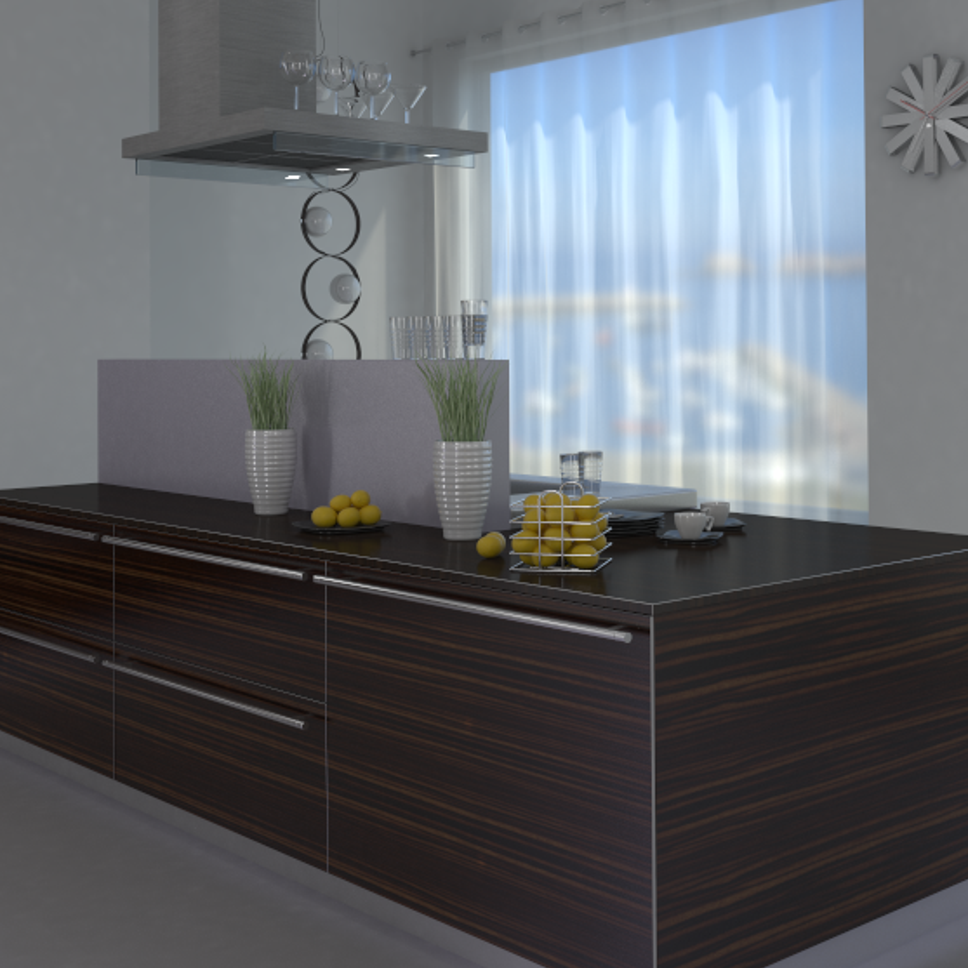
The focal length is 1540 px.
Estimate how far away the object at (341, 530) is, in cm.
407.3
